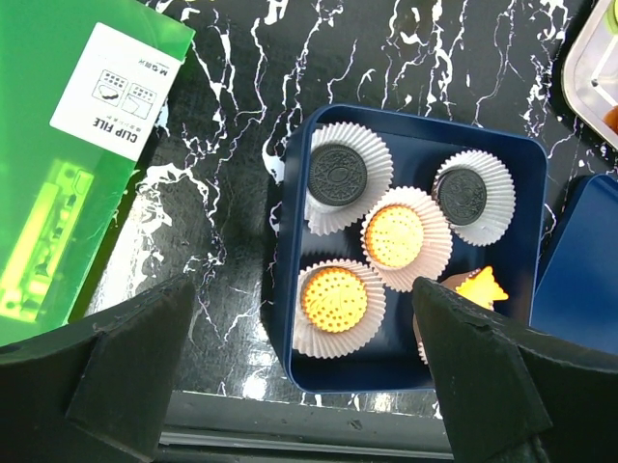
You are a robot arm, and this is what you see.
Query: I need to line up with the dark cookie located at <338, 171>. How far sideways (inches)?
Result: right by 0.8 inches
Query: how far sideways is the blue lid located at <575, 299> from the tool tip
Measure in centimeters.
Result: right by 25.9 centimeters
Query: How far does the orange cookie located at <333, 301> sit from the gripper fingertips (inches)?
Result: 5.3 inches
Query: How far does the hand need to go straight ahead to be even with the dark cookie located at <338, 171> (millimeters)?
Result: 133 millimeters
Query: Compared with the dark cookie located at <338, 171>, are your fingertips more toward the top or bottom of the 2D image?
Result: bottom
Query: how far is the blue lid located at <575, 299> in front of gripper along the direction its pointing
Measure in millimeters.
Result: 106 millimeters
